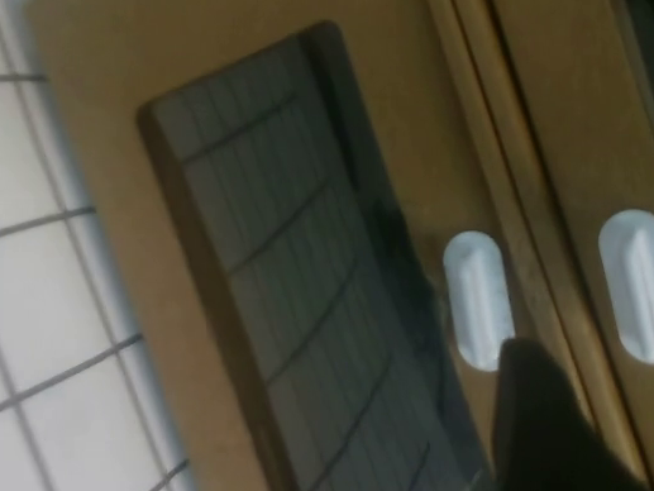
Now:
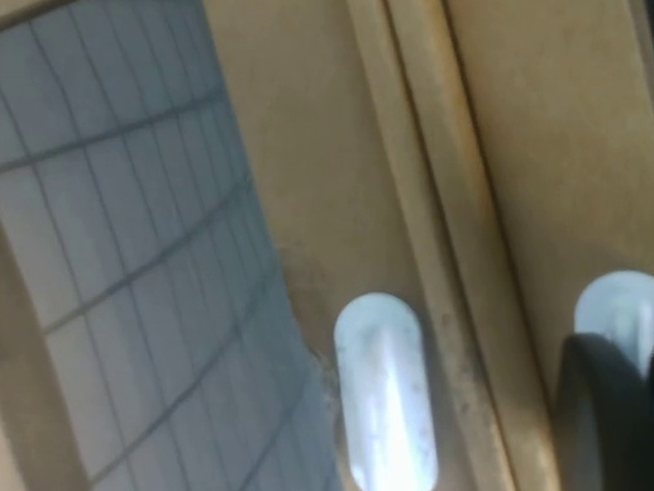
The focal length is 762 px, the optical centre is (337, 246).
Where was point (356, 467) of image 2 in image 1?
[461, 346]
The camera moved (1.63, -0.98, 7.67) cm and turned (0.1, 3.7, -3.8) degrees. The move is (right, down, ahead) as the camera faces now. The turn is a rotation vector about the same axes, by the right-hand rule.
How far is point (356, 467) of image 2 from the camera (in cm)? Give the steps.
In image 1: (461, 346)
Lens distortion: small
With the camera's turn undone = (461, 346) rotated by (-0.1, -3.7, 3.8) degrees = (404, 353)
Parallax in y = 353 − 467 = -114 px
Pixels from centre = 353 − 246 = 107 px
Depth = (focal length × move down − pixels from centre × move ahead) ÷ parallax = (762 × (-0.98) − 107 × 7.67) ÷ (-114) = (-746.76 − 820.69) ÷ (-114) = -1567.45 ÷ (-114) = 13.7 cm
